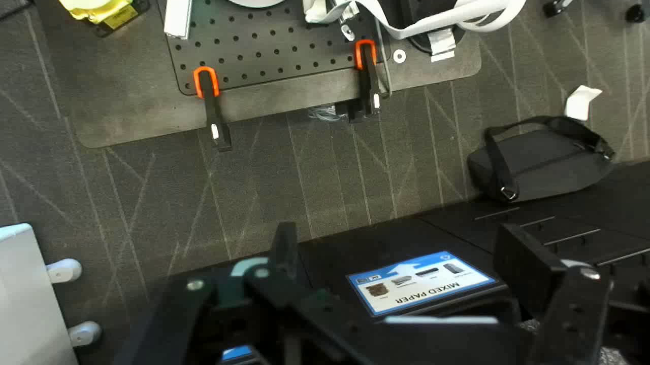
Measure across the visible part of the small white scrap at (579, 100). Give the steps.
Actual size ≈ 10.2 cm
Opposite edges: (568, 95), (590, 106)
Apparent size = sqrt((590 - 568)^2 + (106 - 95)^2) = 25 px
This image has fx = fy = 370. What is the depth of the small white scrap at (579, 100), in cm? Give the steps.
Depth = focal length * actual size / apparent size = 370 * 10.2 / 25 = 151.0 cm
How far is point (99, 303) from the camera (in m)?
1.279
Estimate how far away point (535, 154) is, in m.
1.331
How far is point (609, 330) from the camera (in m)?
0.112
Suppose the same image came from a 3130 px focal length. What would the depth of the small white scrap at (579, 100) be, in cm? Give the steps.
Depth = focal length * actual size / apparent size = 3130 * 10.2 / 25 = 1277.0 cm
